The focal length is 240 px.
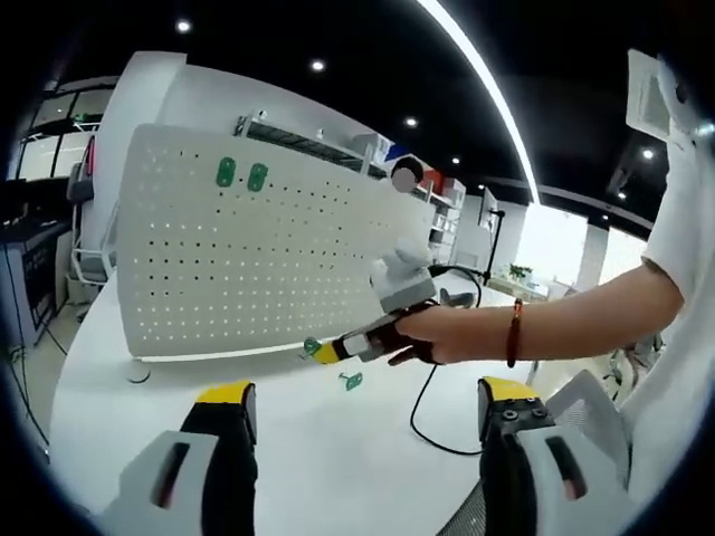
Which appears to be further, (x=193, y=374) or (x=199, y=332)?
(x=199, y=332)

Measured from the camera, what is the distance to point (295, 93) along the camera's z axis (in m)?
2.316

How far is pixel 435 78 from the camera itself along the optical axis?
6.602 ft

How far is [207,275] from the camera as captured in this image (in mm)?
308

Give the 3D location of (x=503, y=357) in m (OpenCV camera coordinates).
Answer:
(0.142, 0.085, 0.199)

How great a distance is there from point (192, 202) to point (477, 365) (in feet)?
2.289

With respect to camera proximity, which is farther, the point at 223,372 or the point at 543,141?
the point at 543,141

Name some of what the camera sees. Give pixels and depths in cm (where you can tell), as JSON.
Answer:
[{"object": "black cable", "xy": [412, 420]}, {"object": "hook", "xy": [311, 347], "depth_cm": 30.6}, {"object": "white pegboard", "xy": [257, 268], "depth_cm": 36.5}]

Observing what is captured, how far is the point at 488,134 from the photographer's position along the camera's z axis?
2938 mm

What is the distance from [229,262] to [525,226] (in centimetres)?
612.5

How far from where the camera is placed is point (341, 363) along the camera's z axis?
1.483 ft

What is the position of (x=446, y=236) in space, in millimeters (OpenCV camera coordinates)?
(1753, -793, 4747)

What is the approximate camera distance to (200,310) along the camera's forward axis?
31.3 centimetres

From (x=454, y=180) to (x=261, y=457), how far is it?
5545 mm

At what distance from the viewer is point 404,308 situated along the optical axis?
259mm

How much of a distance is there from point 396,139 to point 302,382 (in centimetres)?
427.3

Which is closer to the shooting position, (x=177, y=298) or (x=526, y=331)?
(x=526, y=331)

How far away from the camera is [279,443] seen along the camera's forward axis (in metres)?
0.230
